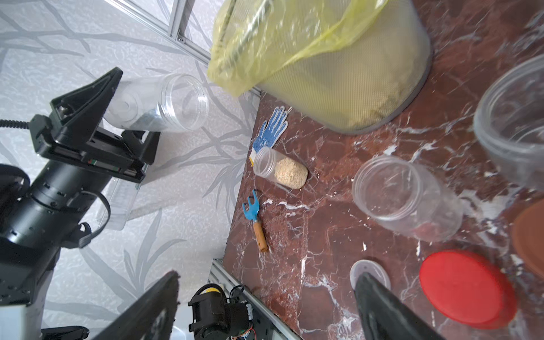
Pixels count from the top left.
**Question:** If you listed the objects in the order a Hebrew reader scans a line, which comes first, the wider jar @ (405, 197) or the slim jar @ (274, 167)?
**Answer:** the wider jar

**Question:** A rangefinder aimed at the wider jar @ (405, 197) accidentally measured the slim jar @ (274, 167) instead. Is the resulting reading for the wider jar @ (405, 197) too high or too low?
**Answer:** too high

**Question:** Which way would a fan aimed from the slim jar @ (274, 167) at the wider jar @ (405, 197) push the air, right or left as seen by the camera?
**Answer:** right

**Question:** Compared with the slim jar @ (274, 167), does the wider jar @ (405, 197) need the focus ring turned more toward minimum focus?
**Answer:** yes

